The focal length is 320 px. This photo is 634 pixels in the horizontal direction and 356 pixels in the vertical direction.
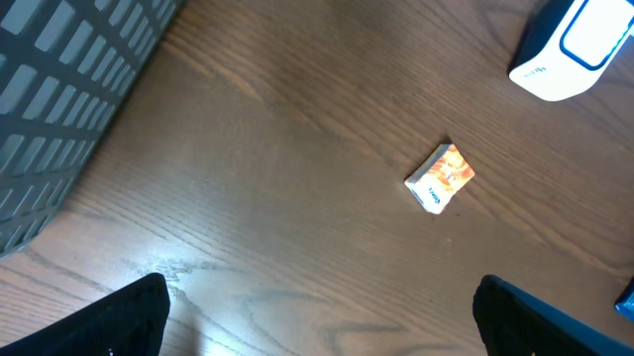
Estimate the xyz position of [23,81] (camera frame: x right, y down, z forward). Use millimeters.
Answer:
(-193, -63, 207)

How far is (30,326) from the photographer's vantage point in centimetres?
31.8

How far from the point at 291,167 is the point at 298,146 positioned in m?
0.026

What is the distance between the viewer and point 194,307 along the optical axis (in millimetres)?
353

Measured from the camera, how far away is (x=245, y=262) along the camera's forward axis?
1.198 ft

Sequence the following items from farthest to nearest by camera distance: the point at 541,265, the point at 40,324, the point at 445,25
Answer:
the point at 541,265 → the point at 445,25 → the point at 40,324

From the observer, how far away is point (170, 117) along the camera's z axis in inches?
13.51

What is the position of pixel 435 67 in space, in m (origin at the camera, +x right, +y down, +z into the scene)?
(0.150, -0.144, 0.414)

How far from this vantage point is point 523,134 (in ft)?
1.473

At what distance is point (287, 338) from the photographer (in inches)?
14.91

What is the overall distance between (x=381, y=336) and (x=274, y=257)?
0.570 ft

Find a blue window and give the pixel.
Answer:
(574,44)

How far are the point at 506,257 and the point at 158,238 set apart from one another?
44.9 centimetres

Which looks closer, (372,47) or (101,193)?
(101,193)

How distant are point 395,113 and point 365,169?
82 millimetres

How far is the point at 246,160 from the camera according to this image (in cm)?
36.3

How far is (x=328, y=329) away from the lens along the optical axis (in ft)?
1.279

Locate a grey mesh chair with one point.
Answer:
(59, 99)

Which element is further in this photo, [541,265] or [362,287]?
[541,265]
